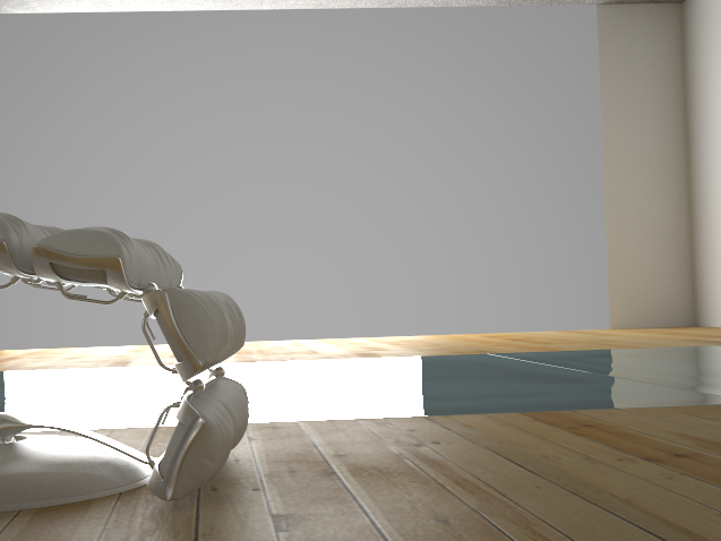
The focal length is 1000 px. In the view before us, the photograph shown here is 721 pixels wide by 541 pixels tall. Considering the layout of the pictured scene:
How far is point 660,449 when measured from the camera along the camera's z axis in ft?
5.83

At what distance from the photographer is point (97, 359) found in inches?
212

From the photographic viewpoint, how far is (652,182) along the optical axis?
777cm

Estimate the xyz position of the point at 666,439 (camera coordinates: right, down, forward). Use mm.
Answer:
(560, 312, 1897)

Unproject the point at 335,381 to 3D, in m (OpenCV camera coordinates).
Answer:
(-0.09, 0.38, 3.41)

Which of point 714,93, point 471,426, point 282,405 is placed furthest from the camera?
point 714,93

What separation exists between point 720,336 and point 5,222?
207 inches

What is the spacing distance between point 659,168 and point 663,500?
6781 millimetres

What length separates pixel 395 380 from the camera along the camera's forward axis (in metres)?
3.40

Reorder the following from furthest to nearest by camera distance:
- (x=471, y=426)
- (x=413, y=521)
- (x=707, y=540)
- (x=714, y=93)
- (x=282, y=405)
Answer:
(x=714, y=93) > (x=282, y=405) > (x=471, y=426) > (x=413, y=521) > (x=707, y=540)

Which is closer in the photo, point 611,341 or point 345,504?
point 345,504

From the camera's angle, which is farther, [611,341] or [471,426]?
[611,341]

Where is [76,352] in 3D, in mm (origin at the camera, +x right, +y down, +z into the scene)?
(-1827, 529, 6329)

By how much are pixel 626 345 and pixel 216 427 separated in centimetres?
418

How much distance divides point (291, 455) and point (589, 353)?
3064mm

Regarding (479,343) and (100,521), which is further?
(479,343)

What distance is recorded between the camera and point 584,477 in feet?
5.01

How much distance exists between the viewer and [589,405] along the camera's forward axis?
2492mm

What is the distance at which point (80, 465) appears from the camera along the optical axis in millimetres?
1482

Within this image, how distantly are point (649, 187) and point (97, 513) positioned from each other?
22.9 ft

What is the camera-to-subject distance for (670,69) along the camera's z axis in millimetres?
7817

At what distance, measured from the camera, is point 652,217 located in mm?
7759

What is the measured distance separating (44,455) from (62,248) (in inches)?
14.2
